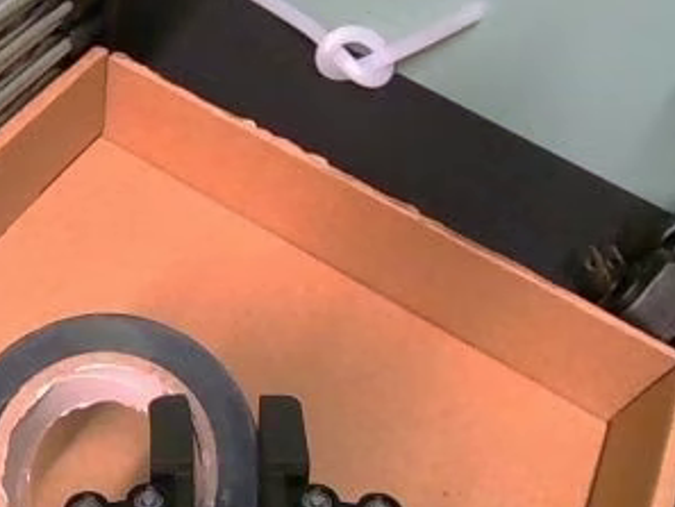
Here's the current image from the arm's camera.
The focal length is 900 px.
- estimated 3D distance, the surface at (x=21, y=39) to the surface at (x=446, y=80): 17.1 cm
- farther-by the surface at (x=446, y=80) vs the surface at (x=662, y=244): 7.1 cm
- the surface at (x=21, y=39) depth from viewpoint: 24.2 cm
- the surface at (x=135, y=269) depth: 28.1 cm
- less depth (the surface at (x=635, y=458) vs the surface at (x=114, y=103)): the surface at (x=635, y=458)
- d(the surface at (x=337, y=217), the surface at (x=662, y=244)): 9.4 cm
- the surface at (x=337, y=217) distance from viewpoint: 28.1 cm
